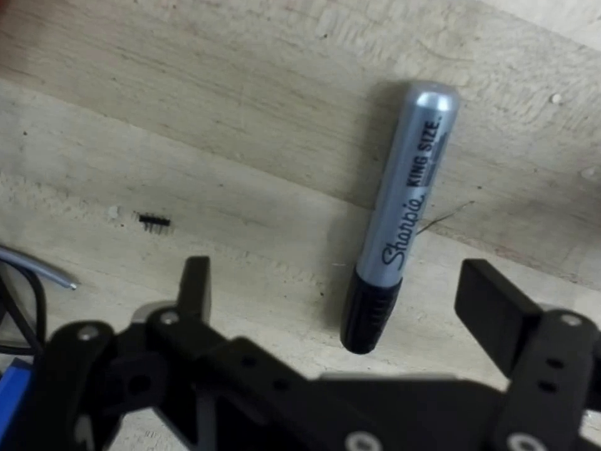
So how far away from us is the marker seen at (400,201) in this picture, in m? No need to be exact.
0.19 m.
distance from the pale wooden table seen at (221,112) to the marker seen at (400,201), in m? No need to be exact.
0.08 m.
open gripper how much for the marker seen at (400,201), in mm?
18 mm.
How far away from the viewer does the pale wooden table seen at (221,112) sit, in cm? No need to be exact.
19 cm.
